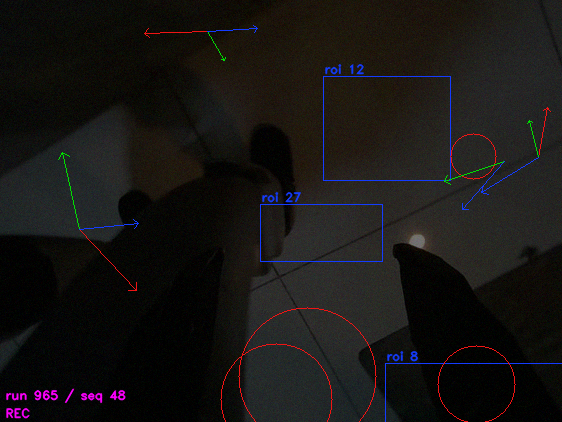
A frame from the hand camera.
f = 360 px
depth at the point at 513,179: 599 millimetres
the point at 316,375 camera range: 699 millimetres
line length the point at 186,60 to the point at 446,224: 515 millimetres
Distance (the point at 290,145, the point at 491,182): 349 millimetres
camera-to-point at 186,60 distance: 560 millimetres
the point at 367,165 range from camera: 595 millimetres
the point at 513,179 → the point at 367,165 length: 251 millimetres
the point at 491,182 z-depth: 601 millimetres
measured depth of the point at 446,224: 619 millimetres
